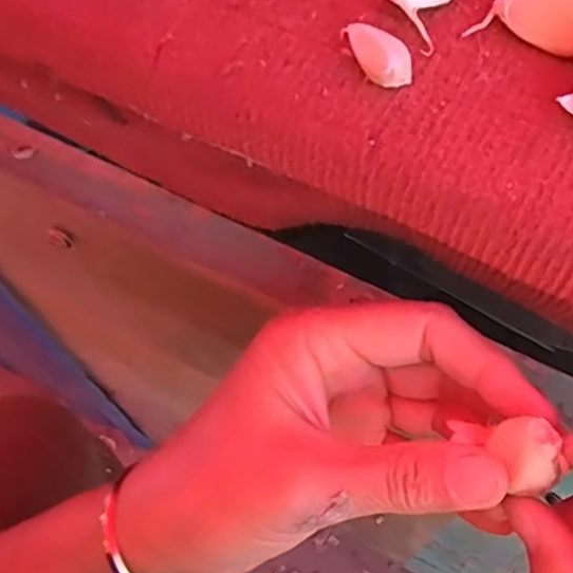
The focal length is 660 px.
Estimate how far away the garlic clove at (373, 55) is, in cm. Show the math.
Edges: (361, 22), (395, 89)
True size ~ 2.1 cm
Size in pixels = sqrt((395 - 361)**2 + (89 - 22)**2) = 75 px
Distance = focal length * true size / size in pixels = 660 * 2.1 / 75 = 18.5 cm
